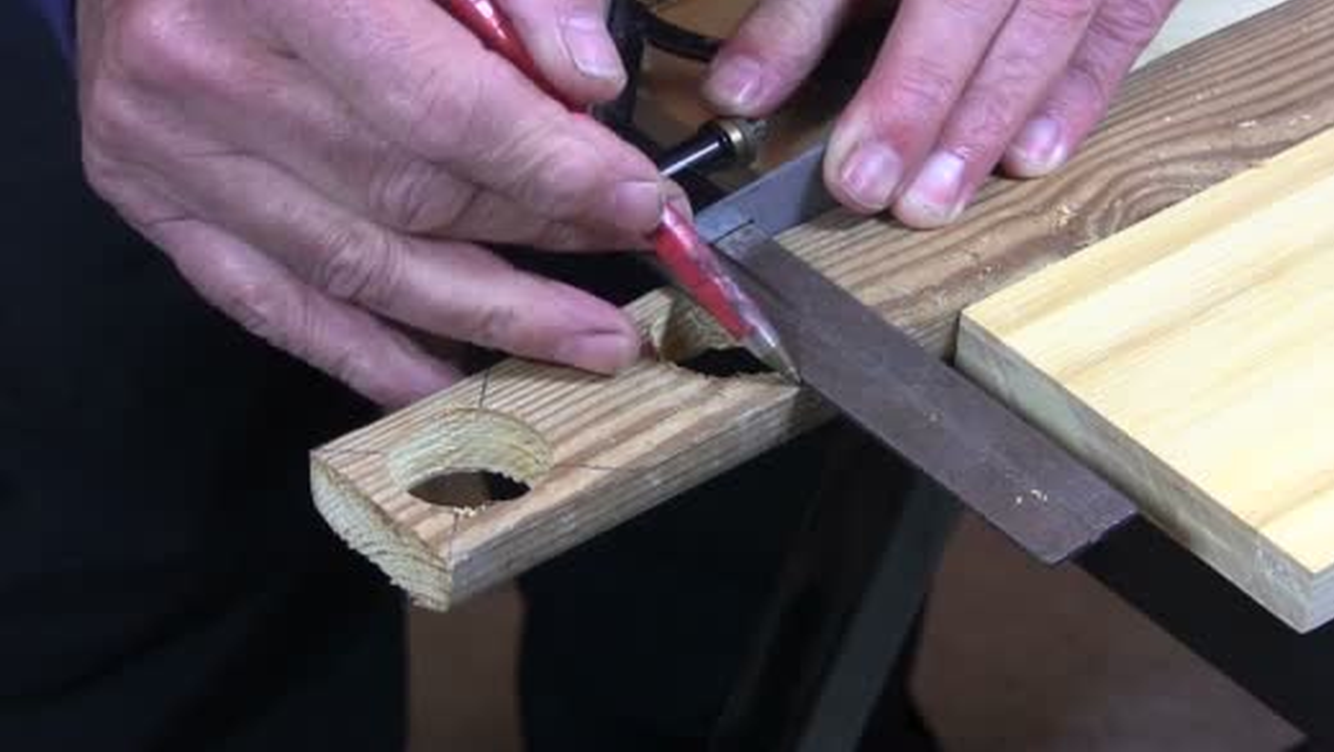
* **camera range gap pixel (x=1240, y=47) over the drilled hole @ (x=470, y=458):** 107 millimeters
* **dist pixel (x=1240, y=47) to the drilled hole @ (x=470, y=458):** 217 millimeters
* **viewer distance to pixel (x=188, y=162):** 604 millimeters
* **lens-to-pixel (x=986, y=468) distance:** 551 millimeters
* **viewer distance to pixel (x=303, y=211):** 603 millimeters
